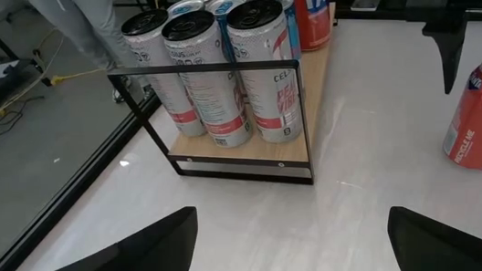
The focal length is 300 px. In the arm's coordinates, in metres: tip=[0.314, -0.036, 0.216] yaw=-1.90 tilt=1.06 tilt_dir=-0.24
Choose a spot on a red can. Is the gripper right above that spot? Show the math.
Red can: pixel (313, 23)
Going straight down, the gripper lands: below the image
Offset right in the image ≈ 0.048 m
Offset up in the image ≈ 0.394 m
Image right, in the arm's axes = (cos(yaw), sin(yaw)) = (cos(-1.90), sin(-1.90)) = (-0.323, -0.946)
Image up, in the arm's axes = (-sin(yaw), cos(yaw)) = (0.946, -0.323)
Move = offset right · image right + offset up · image up = 0.048 · (-0.323, -0.946) + 0.394 · (0.946, -0.323) = (0.357, -0.173) m
Target = tip + move = (0.314, -0.036) + (0.357, -0.173) = (0.671, -0.209) m
Distance to move = √(0.357² + (-0.173)²) = 0.397 m
Lined up (within 0.02 m)? 0.397 ≥ 0.02, so no
